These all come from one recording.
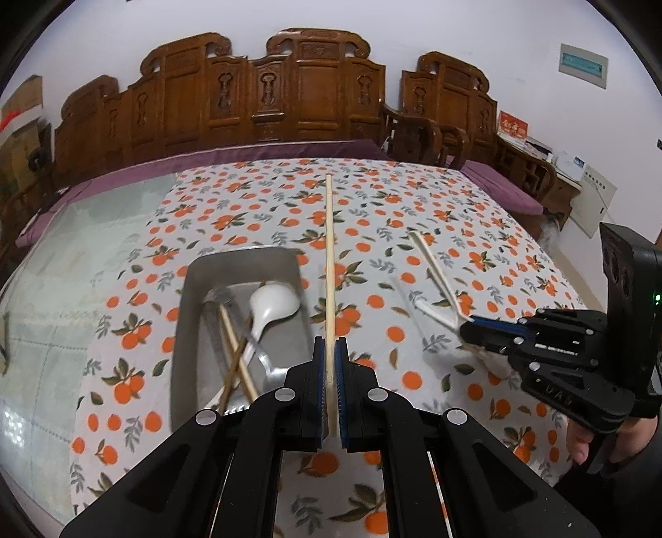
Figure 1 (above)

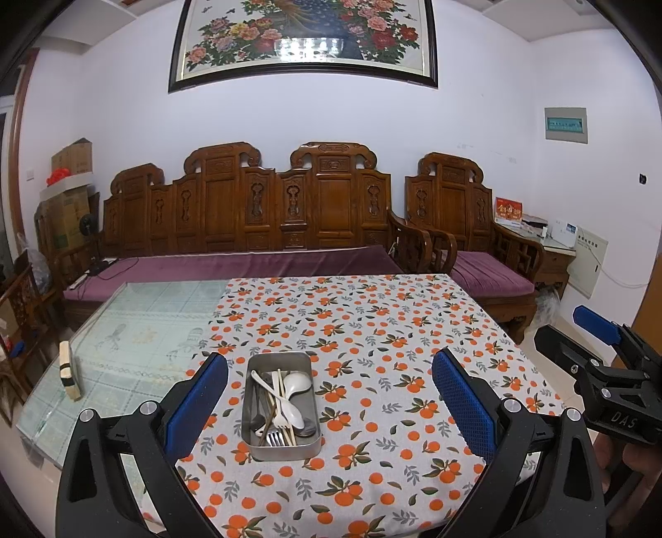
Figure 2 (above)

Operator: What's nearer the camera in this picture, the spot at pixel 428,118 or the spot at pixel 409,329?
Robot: The spot at pixel 409,329
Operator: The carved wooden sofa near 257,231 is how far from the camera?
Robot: About 147.4 centimeters
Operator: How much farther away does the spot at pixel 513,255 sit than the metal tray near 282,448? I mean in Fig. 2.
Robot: About 102.5 centimeters
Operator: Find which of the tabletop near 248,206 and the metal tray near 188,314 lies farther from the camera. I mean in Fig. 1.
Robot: The tabletop
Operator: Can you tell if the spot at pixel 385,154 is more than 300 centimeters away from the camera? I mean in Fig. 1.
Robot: No
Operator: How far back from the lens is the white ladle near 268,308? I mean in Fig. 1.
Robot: About 25.8 centimeters
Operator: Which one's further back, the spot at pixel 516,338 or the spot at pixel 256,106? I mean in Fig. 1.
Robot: The spot at pixel 256,106
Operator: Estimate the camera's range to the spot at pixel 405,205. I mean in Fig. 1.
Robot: About 48.4 centimeters
